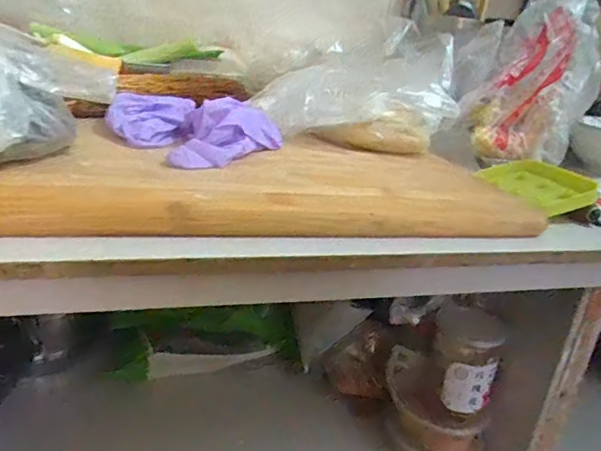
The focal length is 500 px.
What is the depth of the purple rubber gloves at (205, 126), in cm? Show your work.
Endpoints: (110, 128), (282, 136)
Actual size: about 14.7 cm
Size in pixels = sqrt((282 - 110)^2 + (136 - 128)^2) = 172 px
Depth = focal length * actual size / size in pixels = 500 * 14.7 / 172 = 42.7 cm
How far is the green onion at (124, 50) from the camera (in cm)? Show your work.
Endpoints: (31, 35), (222, 55)
Actual size: about 24.1 cm
Size in pixels = sqrt((222 - 31)^2 + (55 - 35)^2) = 192 px
Depth = focal length * actual size / size in pixels = 500 * 24.1 / 192 = 62.8 cm
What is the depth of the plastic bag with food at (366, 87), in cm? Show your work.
Endpoints: (252, 105), (451, 37)
Actual size: about 22.6 cm
Size in pixels = sqrt((451 - 252)^2 + (105 - 37)^2) = 210 px
Depth = focal length * actual size / size in pixels = 500 * 22.6 / 210 = 53.8 cm
